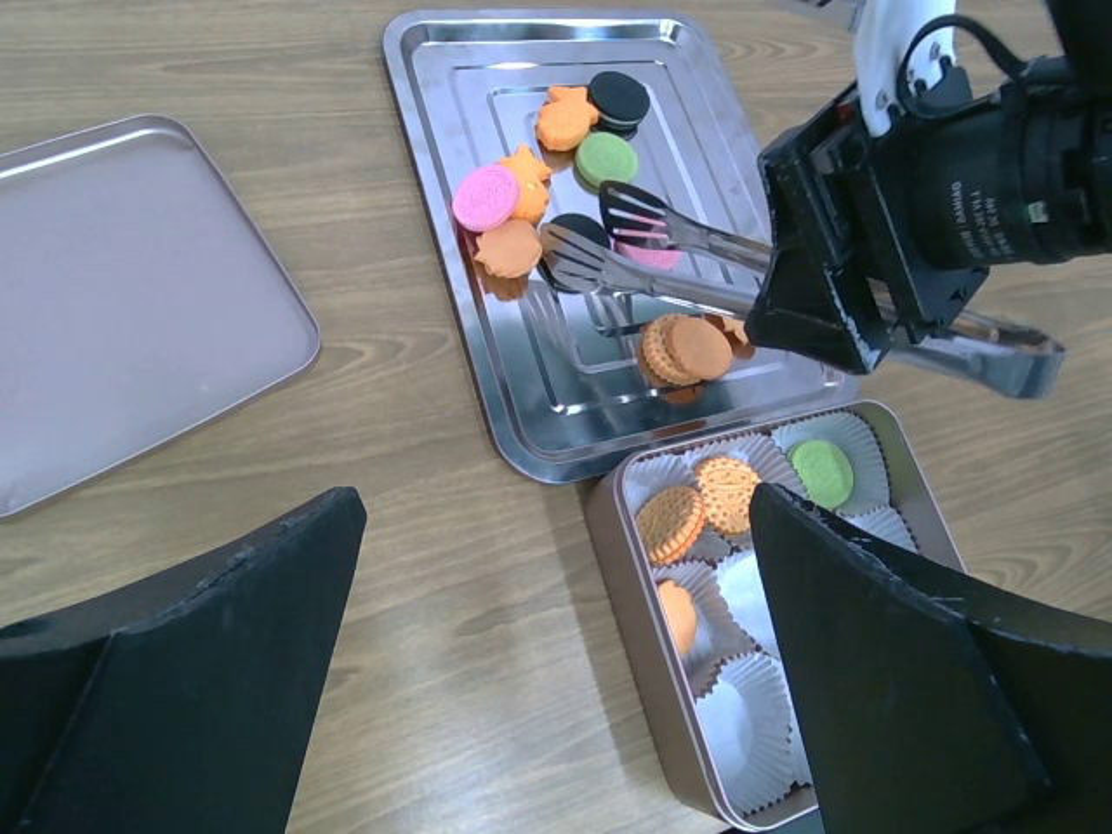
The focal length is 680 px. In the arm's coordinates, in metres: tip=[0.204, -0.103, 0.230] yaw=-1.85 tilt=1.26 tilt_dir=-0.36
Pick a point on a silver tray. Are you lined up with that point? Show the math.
Silver tray: pixel (569, 403)
Going straight down, the gripper lands at: (454, 608)
Error right in the image ≈ 0.063 m
Error up in the image ≈ 0.122 m
Image right, in the arm's axes = (cos(yaw), sin(yaw)) = (cos(-1.85), sin(-1.85)) = (-0.276, -0.961)
Image up, in the arm's axes = (-sin(yaw), cos(yaw)) = (0.961, -0.276)
Move = error right × image right + error up × image up = 0.063 × (-0.276, -0.961) + 0.122 × (0.961, -0.276) = (0.100, -0.094) m
Goal = tip + move = (0.204, -0.103) + (0.100, -0.094) = (0.304, -0.197) m
Length of the move = √(0.100² + (-0.094)²) = 0.137 m
Lined up (within 0.02 m)? 0.137 ≥ 0.02, so no
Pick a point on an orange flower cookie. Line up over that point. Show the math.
Orange flower cookie: pixel (569, 117)
Going straight down, the gripper lands at: (454, 608)
Error right in the image ≈ 0.060 m
Error up in the image ≈ 0.326 m
Image right, in the arm's axes = (cos(yaw), sin(yaw)) = (cos(-1.85), sin(-1.85)) = (-0.276, -0.961)
Image up, in the arm's axes = (-sin(yaw), cos(yaw)) = (0.961, -0.276)
Move = error right × image right + error up × image up = 0.060 × (-0.276, -0.961) + 0.326 × (0.961, -0.276) = (0.297, -0.148) m
Goal = tip + move = (0.204, -0.103) + (0.297, -0.148) = (0.501, -0.251) m
Length of the move = √(0.297² + (-0.148)²) = 0.332 m
Lined up before moving (within 0.02 m)? 0.332 ≥ 0.02, so no
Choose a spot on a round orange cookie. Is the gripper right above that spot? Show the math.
Round orange cookie: pixel (673, 516)
Going straight down, the gripper lands at: (454, 608)
Error right in the image ≈ 0.112 m
Error up in the image ≈ 0.047 m
Image right, in the arm's axes = (cos(yaw), sin(yaw)) = (cos(-1.85), sin(-1.85)) = (-0.276, -0.961)
Image up, in the arm's axes = (-sin(yaw), cos(yaw)) = (0.961, -0.276)
Move = error right × image right + error up × image up = 0.112 × (-0.276, -0.961) + 0.047 × (0.961, -0.276) = (0.014, -0.121) m
Goal = tip + move = (0.204, -0.103) + (0.014, -0.121) = (0.218, -0.224) m
Length of the move = √(0.014² + (-0.121)²) = 0.122 m
Lined up (within 0.02 m)? 0.122 ≥ 0.02, so no
